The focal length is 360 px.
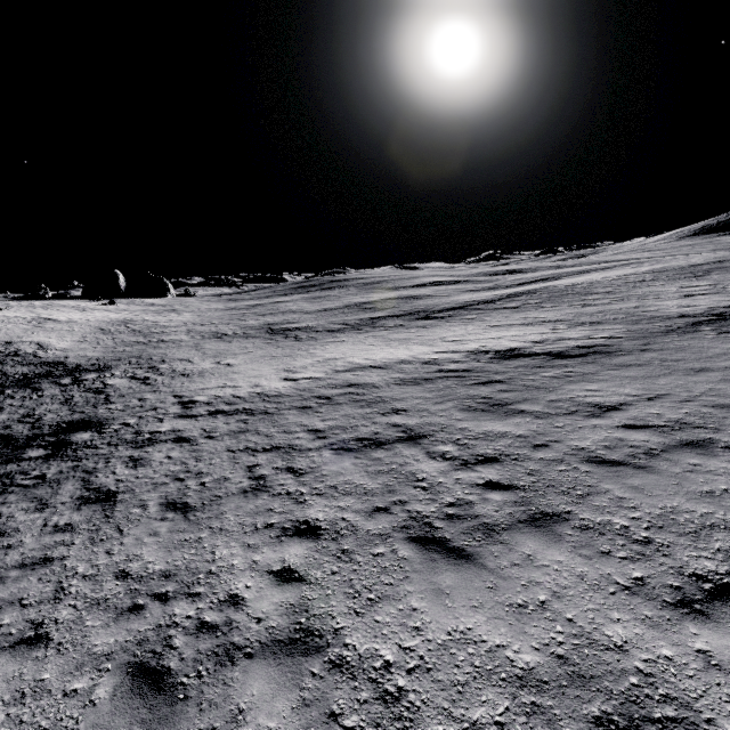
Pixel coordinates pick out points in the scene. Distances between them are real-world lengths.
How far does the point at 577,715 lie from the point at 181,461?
396 inches

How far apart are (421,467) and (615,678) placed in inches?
188

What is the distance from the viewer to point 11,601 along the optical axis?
6016 millimetres

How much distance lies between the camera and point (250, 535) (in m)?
6.77

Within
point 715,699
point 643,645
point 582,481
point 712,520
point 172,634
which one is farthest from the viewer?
point 582,481

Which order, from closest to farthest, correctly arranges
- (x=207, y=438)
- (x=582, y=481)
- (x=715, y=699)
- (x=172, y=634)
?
(x=715, y=699) → (x=172, y=634) → (x=582, y=481) → (x=207, y=438)

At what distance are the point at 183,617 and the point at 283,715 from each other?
2222mm

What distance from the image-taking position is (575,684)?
3.70 m

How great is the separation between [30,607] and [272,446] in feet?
18.4

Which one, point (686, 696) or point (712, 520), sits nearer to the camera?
point (686, 696)

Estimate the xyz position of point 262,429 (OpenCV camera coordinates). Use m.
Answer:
(-3.35, 2.11, 11.97)

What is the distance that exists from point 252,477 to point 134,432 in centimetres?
735

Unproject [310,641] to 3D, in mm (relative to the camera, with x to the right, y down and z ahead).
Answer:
(-678, 3463, 4570)

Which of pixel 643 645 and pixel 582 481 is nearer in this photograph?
pixel 643 645

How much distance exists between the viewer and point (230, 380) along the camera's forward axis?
19438mm

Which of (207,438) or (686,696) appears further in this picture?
(207,438)

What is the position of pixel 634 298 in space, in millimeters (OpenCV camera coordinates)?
(17137, -4239, 23188)

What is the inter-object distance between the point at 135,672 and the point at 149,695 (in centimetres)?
46

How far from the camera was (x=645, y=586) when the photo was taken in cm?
461

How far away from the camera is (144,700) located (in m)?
4.18

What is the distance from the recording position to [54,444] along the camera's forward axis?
1361 centimetres

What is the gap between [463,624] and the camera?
4.50 m

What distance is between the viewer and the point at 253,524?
23.3 ft
